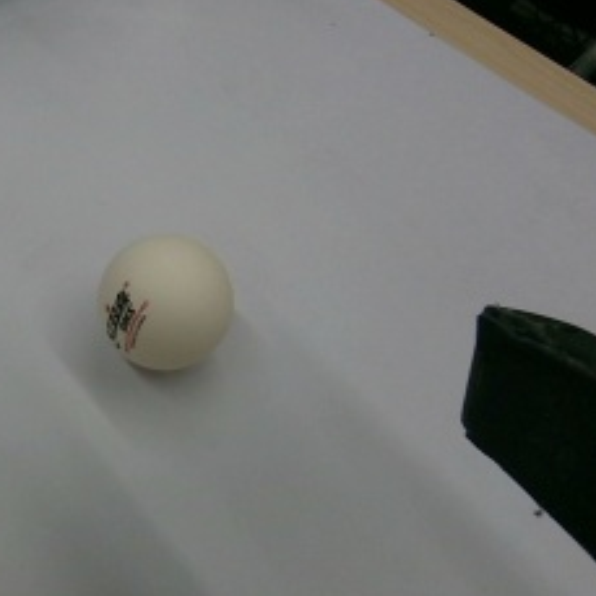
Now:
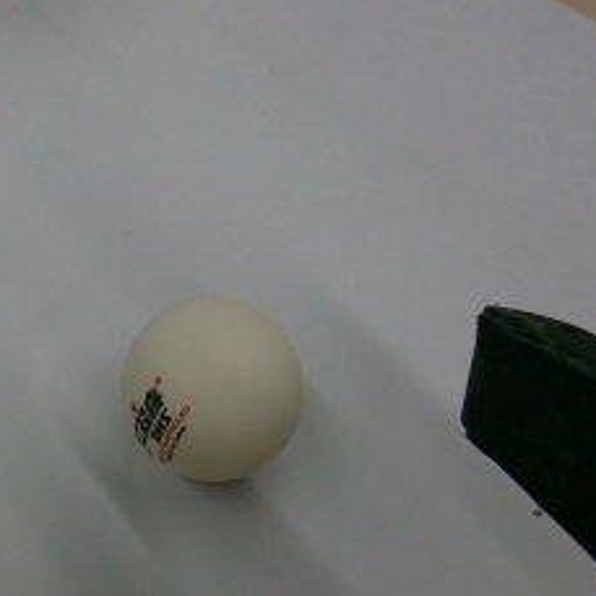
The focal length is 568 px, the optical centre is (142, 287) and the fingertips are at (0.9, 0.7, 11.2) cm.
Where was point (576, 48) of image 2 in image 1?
[467, 84]
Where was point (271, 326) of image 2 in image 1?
[212, 258]
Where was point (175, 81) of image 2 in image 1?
[146, 89]
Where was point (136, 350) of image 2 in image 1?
[109, 269]
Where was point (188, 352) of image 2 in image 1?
[148, 265]
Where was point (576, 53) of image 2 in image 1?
[466, 87]
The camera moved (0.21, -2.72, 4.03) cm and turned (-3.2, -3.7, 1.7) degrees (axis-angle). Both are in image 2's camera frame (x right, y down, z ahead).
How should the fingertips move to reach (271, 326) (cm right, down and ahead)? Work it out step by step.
In image 1: (212, 258)
Lens distortion: small
Without the rotation = (212, 258) rotated by (3.2, 3.7, -1.7) degrees = (249, 223)
Shift in y = 223 − 326 = -103 px
Pixels from centre = 223 − 287 = -64 px
Depth = (focal length × move down − pixels from centre × move ahead) ÷ shift = (568 × (-2.72) − (-64) × 4.03) ÷ (-103) = (-1544.96 − (-257.92)) ÷ (-103) = -1287.04 ÷ (-103) = 12.5 cm
Right of the camera = (x − centre x) × depth ÷ focal length = (271 − 142) × 12.5 ÷ 568 = 2.8 cm
Down from the camera = (y − centre y) × depth ÷ focal length = (326 − 287) × 12.5 ÷ 568 = 0.9 cm
Offset = (right, down, depth) − fingertips = (2.8, 0.9, 12.5) − (0.9, 0.7, 11.2) = (1.9, 0.2, 1.3) cm
Between the fingers? maybe
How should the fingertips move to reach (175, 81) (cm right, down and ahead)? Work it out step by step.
In image 1: (146, 89)
Lens distortion: small
Without the rotation = (146, 89) rotated by (3.2, 3.7, -1.7) degrees = (177, 52)
Shift in y = 52 − 81 = -29 px
Pixels from centre = 52 − 287 = -235 px
Depth = (focal length × move down − pixels from centre × move ahead) ÷ shift = (568 × (-2.72) − (-235) × 4.03) ÷ (-29) = (-1544.96 − (-947.05)) ÷ (-29) = -597.91 ÷ (-29) = 20.6 cm
Right of the camera = (x − centre x) × depth ÷ focal length = (175 − 142) × 20.6 ÷ 568 = 1.2 cm
Down from the camera = (y − centre y) × depth ÷ focal length = (81 − 287) × 20.6 ÷ 568 = -7.5 cm
Offset = (right, down, depth) − fingertips = (1.2, -7.5, 20.6) − (0.9, 0.7, 11.2) = (0.3, -8.2, 9.4) cm
Between the fingers? no
